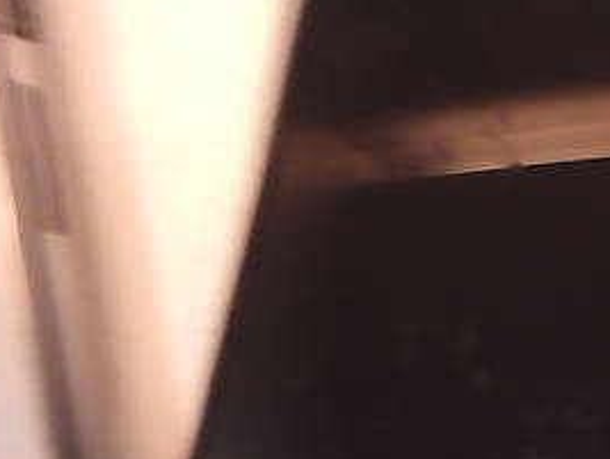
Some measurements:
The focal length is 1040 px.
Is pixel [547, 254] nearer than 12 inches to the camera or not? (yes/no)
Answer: yes
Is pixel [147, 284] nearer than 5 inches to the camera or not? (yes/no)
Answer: no
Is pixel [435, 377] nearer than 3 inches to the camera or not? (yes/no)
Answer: no
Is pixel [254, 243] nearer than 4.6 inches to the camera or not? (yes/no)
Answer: no
